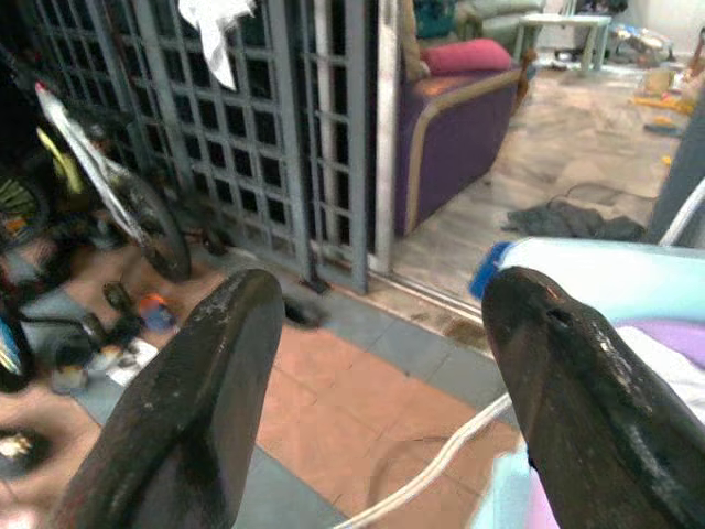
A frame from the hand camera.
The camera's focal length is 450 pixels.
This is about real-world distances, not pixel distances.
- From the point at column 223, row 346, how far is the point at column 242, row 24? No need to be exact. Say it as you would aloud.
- one hundred twenty-five centimetres
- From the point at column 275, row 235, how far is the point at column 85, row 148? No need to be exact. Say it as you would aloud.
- sixty-one centimetres
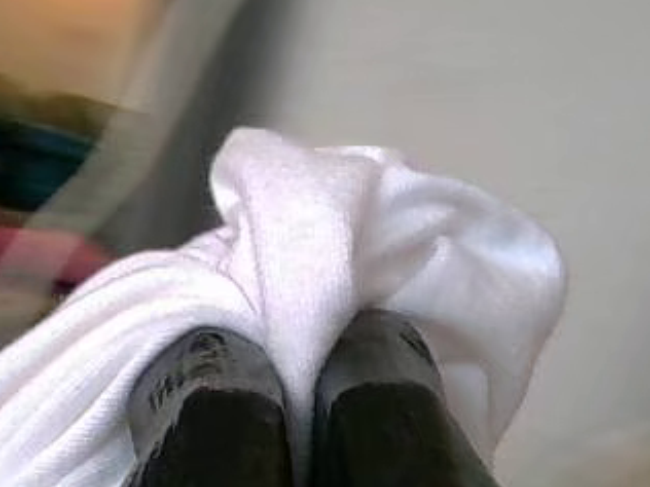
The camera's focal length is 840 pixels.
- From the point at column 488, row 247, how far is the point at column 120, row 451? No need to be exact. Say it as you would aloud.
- five centimetres
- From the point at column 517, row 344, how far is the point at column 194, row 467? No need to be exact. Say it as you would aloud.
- six centimetres
